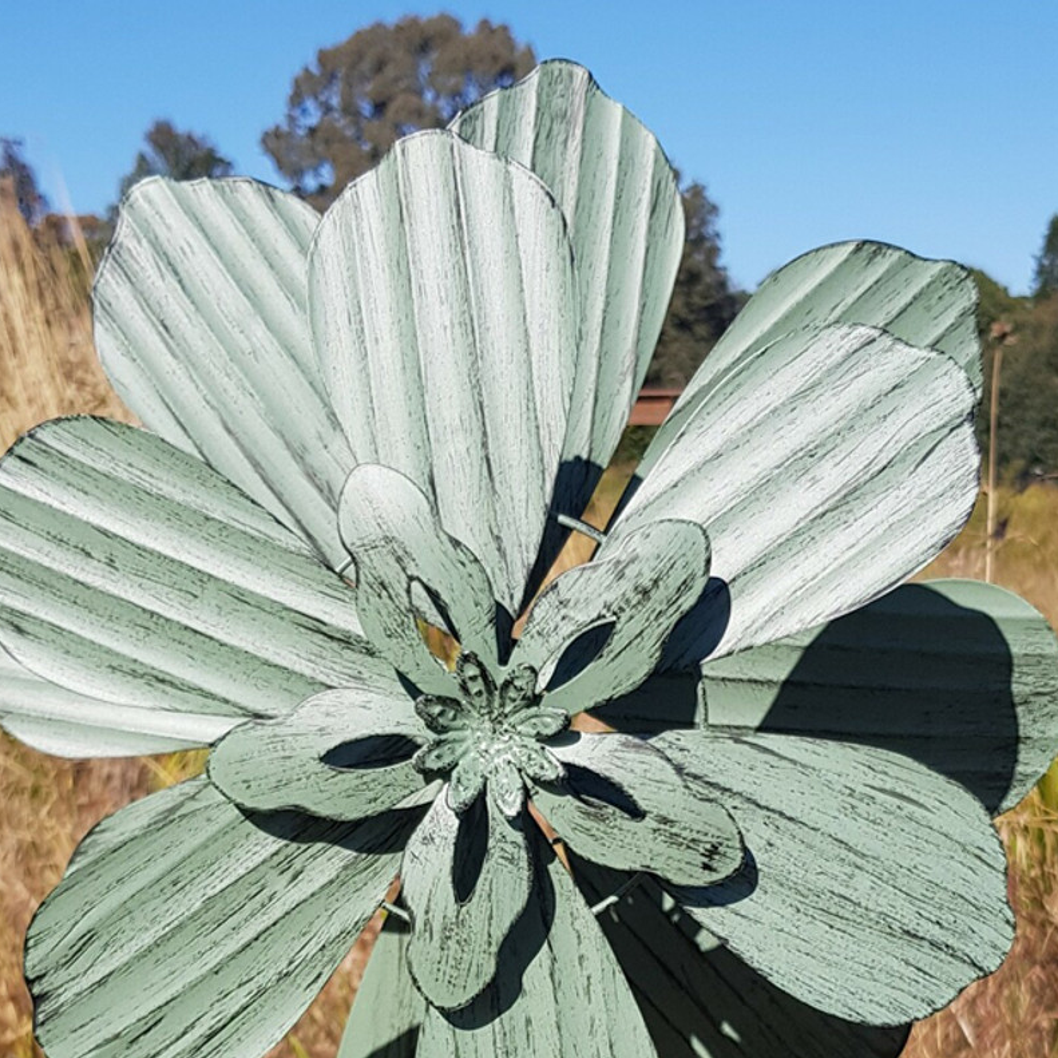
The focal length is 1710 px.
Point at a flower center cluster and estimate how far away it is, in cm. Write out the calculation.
Pixel: (491, 737)
Endpoints: (472, 654), (508, 816)
Apparent size = √((508 - 472)² + (816 - 654)²) = 166 px
True size ≈ 7.9 cm
Depth = focal length · true size / apparent size = 1710 · 7.9 / 166 = 81.4 cm
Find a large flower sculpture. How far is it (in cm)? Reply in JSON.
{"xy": [470, 728], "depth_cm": 82.7}
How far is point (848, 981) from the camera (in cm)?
80.1
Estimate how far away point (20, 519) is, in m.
0.857
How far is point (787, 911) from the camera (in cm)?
81.2
